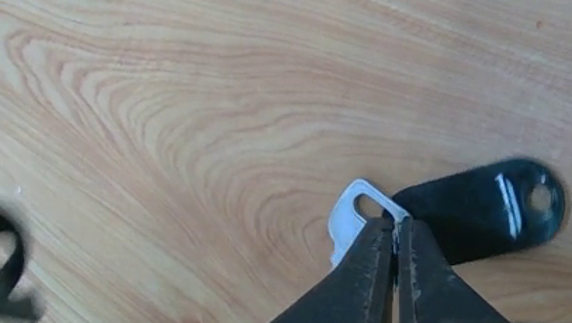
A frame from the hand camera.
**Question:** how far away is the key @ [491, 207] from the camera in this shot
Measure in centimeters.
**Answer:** About 14.0 centimeters

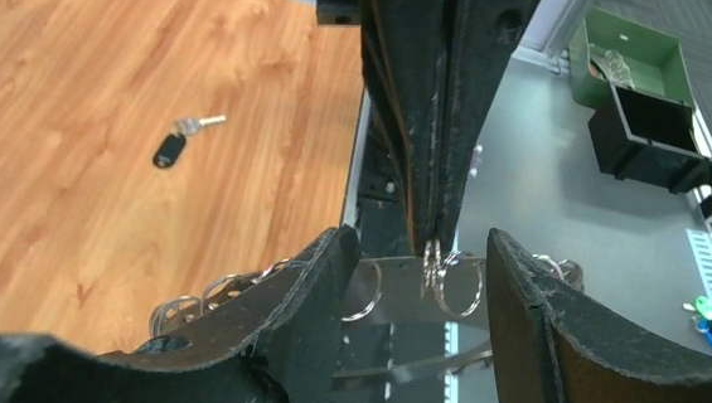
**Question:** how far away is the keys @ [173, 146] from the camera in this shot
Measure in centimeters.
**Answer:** About 59.6 centimeters

